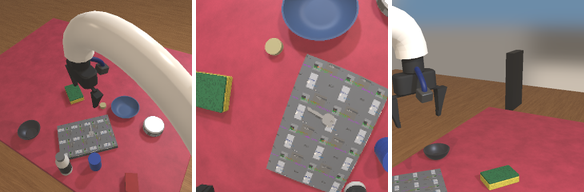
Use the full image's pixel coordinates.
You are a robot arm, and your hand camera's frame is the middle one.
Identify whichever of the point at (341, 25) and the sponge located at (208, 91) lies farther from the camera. sponge located at (208, 91)
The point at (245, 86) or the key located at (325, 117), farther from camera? point at (245, 86)
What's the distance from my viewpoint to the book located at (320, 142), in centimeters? 31.3
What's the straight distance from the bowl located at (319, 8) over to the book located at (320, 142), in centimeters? 24.9
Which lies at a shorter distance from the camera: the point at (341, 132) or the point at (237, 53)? point at (341, 132)
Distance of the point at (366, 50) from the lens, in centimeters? 30.2
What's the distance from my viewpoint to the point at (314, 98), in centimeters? 30.9
